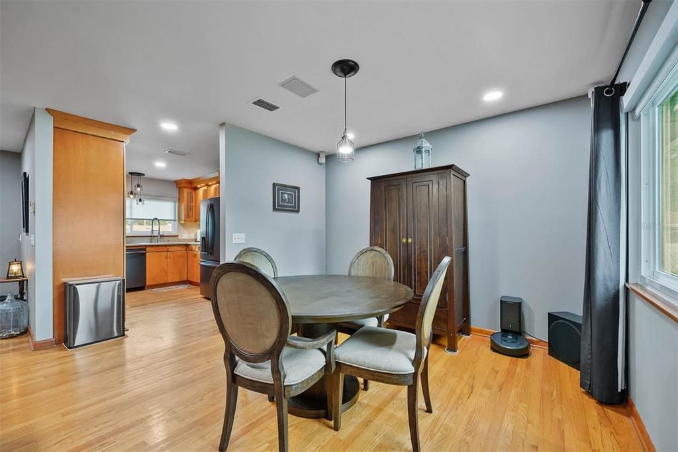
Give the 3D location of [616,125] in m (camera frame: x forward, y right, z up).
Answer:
(1.94, 1.86, 0.67)

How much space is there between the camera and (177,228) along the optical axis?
275 inches

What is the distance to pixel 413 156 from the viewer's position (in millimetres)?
3604

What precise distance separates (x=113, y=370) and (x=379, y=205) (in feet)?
9.41

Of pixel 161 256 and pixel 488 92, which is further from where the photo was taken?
pixel 161 256

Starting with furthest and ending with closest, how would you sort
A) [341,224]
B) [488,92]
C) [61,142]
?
1. [341,224]
2. [61,142]
3. [488,92]

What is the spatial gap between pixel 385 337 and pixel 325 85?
201cm

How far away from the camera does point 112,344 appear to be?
9.67ft

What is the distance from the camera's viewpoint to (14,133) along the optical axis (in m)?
3.50

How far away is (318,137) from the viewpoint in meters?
3.77

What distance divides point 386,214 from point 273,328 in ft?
7.21

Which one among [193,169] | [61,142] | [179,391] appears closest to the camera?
[179,391]

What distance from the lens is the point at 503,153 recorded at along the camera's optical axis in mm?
3029

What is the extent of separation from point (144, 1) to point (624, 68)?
3.05 m

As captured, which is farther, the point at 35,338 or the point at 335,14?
the point at 35,338

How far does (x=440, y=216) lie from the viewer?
2846 mm

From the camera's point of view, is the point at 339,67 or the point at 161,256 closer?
the point at 339,67

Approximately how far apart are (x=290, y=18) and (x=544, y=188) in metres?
2.67

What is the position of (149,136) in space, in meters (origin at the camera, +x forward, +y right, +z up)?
(3.67, -2.41, 1.14)

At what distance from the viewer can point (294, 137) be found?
3.78 meters

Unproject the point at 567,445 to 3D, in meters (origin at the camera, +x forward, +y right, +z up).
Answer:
(1.51, 1.20, -1.15)

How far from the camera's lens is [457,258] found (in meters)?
2.89

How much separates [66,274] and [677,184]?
16.0 feet
